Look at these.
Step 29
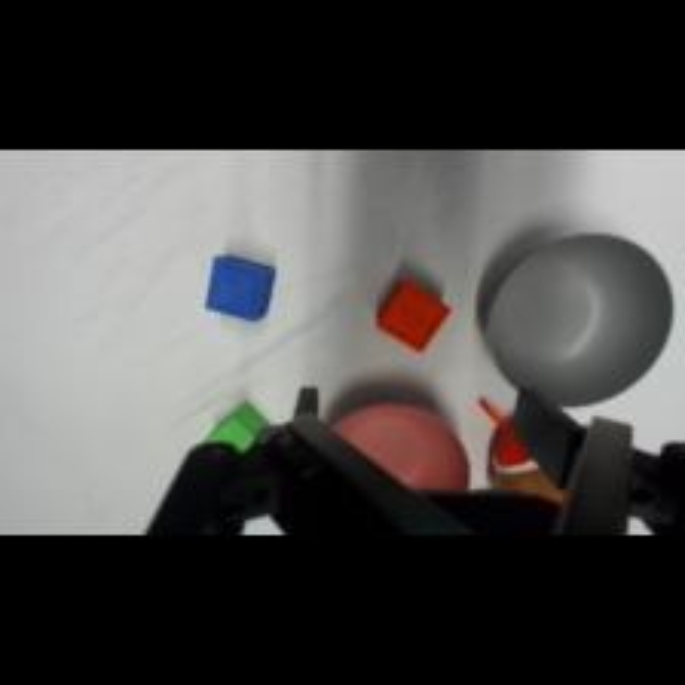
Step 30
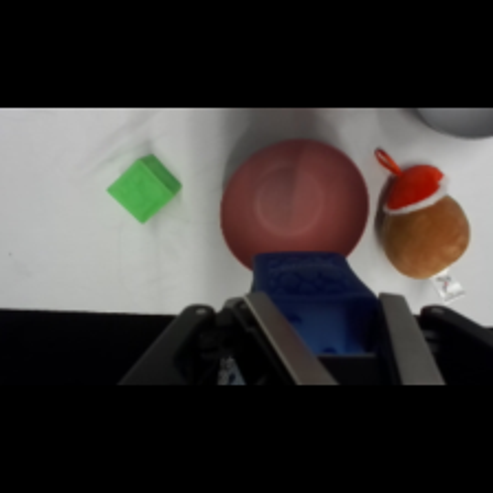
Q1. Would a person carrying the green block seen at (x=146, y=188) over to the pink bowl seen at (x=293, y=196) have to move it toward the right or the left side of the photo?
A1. Right

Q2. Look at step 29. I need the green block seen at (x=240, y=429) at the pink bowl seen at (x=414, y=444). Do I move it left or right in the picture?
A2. Right

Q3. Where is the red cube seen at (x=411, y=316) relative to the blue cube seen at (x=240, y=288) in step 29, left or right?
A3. Right

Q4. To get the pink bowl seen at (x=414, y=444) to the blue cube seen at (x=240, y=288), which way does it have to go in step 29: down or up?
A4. Up

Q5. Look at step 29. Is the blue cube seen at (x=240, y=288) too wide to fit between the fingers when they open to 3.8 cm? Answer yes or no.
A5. Yes

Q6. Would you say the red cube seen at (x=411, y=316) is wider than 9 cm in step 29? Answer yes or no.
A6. No

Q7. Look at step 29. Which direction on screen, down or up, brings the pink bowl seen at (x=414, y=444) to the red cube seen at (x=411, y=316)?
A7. Up

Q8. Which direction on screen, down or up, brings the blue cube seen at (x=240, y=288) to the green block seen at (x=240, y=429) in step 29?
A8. Down

